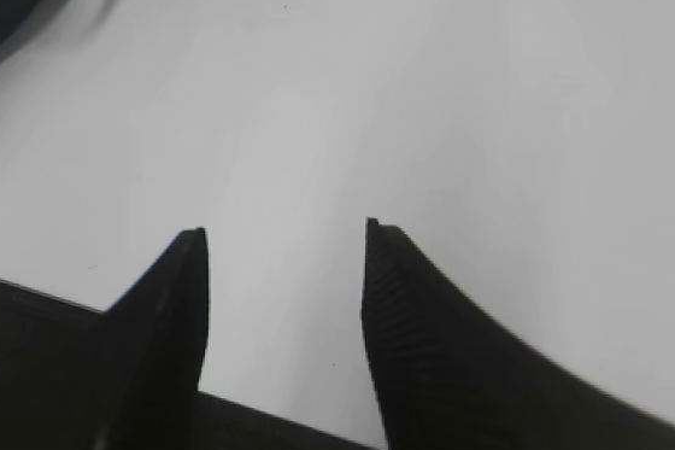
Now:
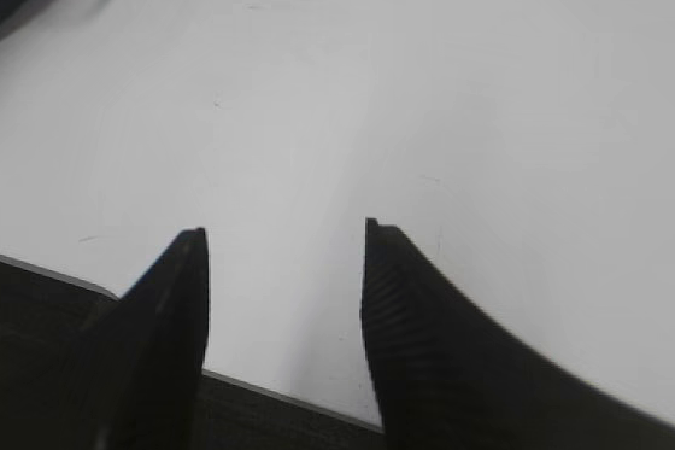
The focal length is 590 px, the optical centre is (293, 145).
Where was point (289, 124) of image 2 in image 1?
[286, 146]
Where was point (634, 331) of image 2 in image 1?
[610, 354]
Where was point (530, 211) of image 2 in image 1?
[517, 235]
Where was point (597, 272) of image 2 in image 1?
[578, 295]
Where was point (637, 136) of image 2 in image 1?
[624, 157]
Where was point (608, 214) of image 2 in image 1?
[591, 237]
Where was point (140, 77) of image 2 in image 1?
[140, 99]
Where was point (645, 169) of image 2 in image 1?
[631, 191]
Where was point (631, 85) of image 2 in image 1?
[622, 102]
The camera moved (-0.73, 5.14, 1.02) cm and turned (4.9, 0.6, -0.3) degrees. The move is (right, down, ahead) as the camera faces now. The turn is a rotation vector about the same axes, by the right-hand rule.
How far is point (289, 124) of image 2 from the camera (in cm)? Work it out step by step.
Match in image 1: (286, 146)
Lens distortion: small
With the camera's turn undone = (286, 146) rotated by (-4.9, -0.6, 0.3) degrees = (280, 197)
Disparity in y = 197 - 124 = 73 px
Pixels from centre = 197 - 145 = 52 px
Depth = (focal length × move down - pixels from centre × move ahead) / disparity = (590 × 5.14 - 52 × 1.02) / 73 = (3032.6 - 53.04) / 73 = 2979.56 / 73 = 40.8 cm
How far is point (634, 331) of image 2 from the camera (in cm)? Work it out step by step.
Match in image 1: (610, 354)
Lens distortion: small
With the camera's turn undone = (610, 354) rotated by (-4.9, -0.6, 0.3) degrees = (612, 413)
Disparity in y = 413 - 331 = 82 px
Pixels from centre = 413 - 145 = 268 px
Depth = (focal length × move down - pixels from centre × move ahead) / disparity = (590 × 5.14 - 268 × 1.02) / 82 = (3032.6 - 273.36) / 82 = 2759.24 / 82 = 33.6 cm
